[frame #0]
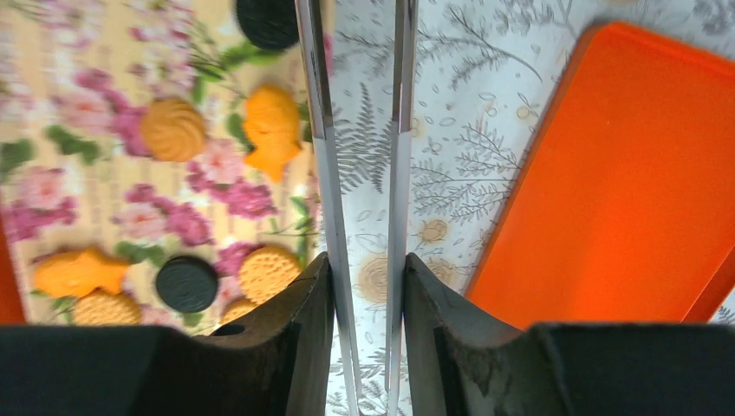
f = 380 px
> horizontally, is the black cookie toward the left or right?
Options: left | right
left
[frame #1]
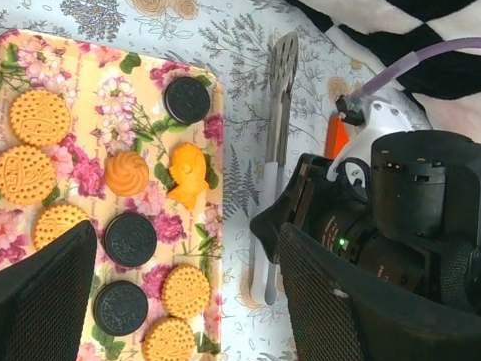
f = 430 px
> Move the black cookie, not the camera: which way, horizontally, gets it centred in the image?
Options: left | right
right
